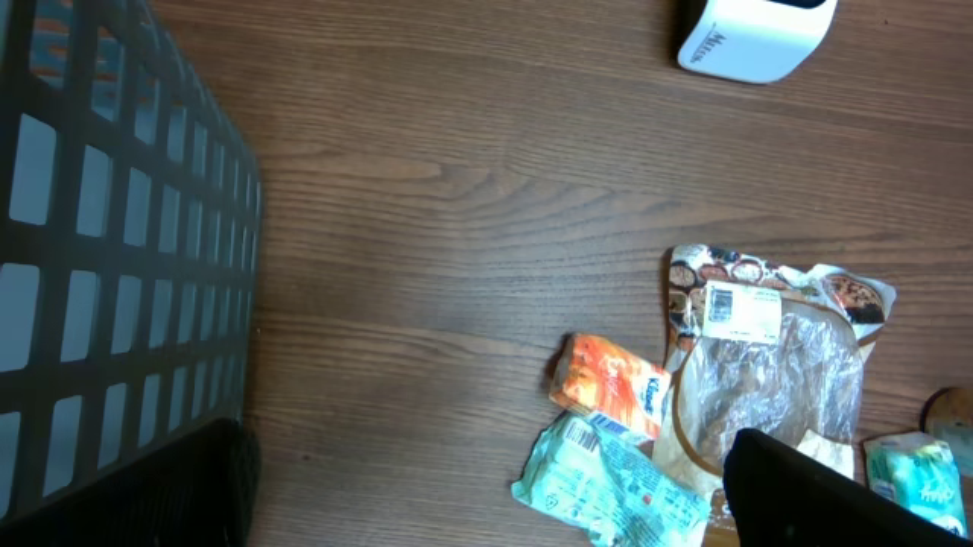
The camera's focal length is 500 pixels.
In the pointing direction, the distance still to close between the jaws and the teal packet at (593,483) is 172 mm.
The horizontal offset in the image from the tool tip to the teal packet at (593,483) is 73 mm to the right.
